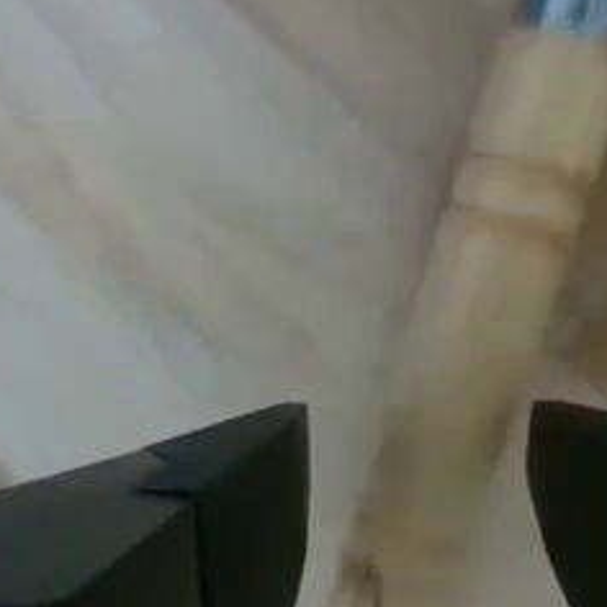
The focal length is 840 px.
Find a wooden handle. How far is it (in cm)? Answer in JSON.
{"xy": [551, 106], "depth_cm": 10.5}
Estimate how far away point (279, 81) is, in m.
0.130
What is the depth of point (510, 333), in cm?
10.9
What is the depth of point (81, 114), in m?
0.144
